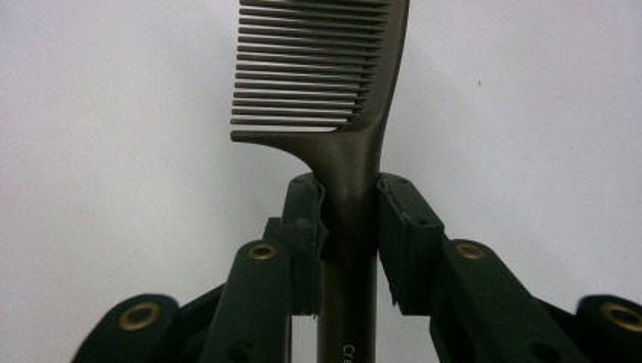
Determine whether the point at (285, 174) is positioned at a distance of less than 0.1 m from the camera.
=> no
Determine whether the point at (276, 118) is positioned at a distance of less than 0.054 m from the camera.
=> no
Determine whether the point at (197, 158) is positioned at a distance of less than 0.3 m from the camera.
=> yes
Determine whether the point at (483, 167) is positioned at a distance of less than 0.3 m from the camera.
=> yes
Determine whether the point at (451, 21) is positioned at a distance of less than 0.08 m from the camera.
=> no
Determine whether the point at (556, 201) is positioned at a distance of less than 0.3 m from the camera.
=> yes
